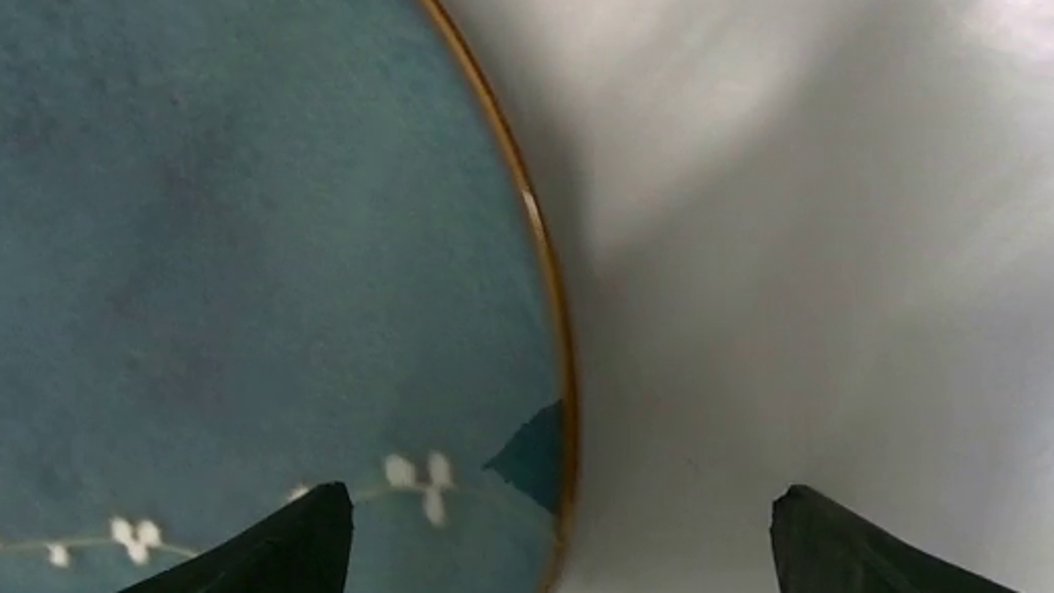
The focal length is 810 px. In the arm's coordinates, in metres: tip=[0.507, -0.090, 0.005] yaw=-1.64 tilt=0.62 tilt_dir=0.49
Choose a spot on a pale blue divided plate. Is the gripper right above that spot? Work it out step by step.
Pale blue divided plate: at (231, 266)
Where the gripper would land: (590, 464)
Error right in the image ≈ -0.077 m
Error up in the image ≈ 0.037 m
Image right, in the arm's axes = (cos(yaw), sin(yaw)) = (cos(-1.64), sin(-1.64)) = (-0.069, -0.998)
Image up, in the arm's axes = (-sin(yaw), cos(yaw)) = (0.998, -0.069)
Move = error right × image right + error up × image up = -0.077 × (-0.069, -0.998) + 0.037 × (0.998, -0.069) = (0.042, 0.074) m
Target = tip + move = (0.507, -0.090) + (0.042, 0.074) = (0.549, -0.016) m
Distance to move = √(0.042² + 0.074²) = 0.085 m
Lined up (within 0.02 m)? 0.085 ≥ 0.02, so no
